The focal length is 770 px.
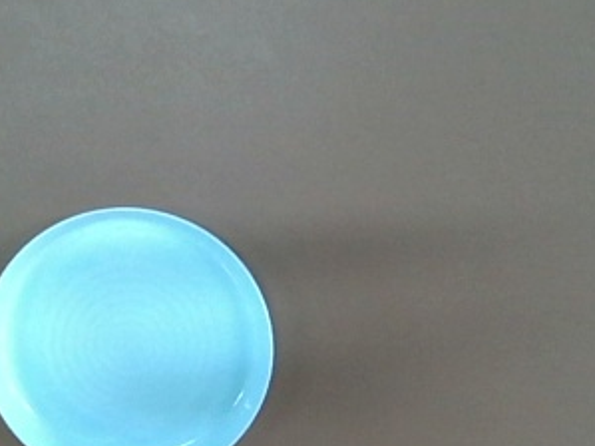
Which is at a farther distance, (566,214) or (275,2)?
(566,214)

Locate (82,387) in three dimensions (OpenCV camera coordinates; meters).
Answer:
(-0.141, 0.108, 0.489)

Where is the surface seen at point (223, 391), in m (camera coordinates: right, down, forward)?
(-0.049, 0.111, 0.499)

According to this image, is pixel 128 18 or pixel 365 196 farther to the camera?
pixel 365 196

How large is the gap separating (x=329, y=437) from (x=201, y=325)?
11.8cm

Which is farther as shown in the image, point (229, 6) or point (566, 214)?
point (566, 214)

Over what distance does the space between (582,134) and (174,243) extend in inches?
10.59

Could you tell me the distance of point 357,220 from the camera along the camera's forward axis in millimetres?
504

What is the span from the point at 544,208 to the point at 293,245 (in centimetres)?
16.5

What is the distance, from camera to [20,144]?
47.0 centimetres

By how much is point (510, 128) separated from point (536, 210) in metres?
0.056

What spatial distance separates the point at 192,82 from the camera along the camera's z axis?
0.480m

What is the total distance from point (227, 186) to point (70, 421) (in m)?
0.186

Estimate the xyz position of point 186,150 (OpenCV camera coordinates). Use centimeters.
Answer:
(-7.0, -4.5, 48.4)

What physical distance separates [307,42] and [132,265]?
0.175m

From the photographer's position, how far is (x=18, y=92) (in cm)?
46.6

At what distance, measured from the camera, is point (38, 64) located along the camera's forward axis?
46.6 centimetres

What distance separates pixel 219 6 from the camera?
1.566ft

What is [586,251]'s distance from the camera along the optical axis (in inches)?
20.75

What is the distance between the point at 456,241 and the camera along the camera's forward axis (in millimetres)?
514

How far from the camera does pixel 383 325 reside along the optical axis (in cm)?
51.4
